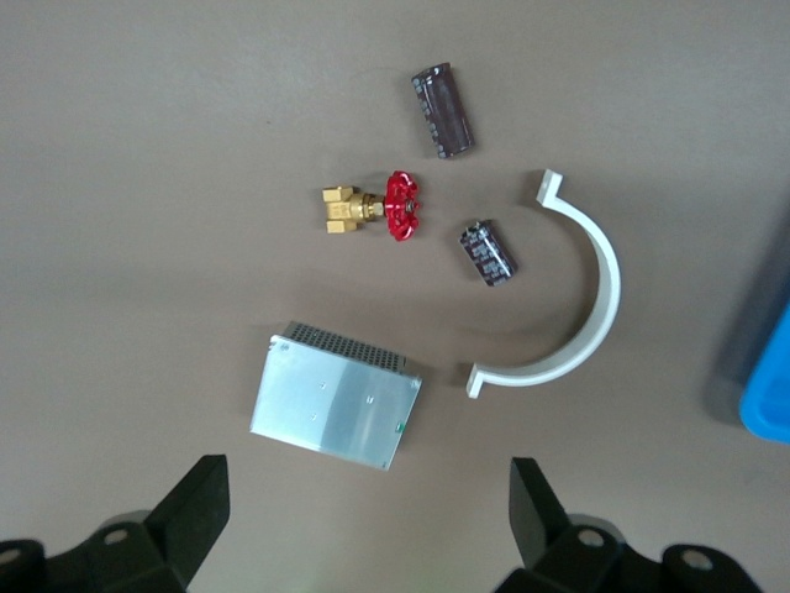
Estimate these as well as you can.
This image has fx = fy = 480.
the small electrolytic capacitor at column 482, row 243 side-to-side offset from the gripper axis - 3.0 inches right
left or right from the gripper to the red-handled brass valve at column 349, row 206 - left
the short dark-brown electrolytic capacitor at column 435, row 83 or the blue tray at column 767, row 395 closer to end-of-arm tool - the short dark-brown electrolytic capacitor
fingers to the red-handled brass valve at column 349, row 206 forward along the approach axis - 8.5 inches
the small electrolytic capacitor at column 482, row 243 forward distance from tips along the approach axis - 8.7 inches
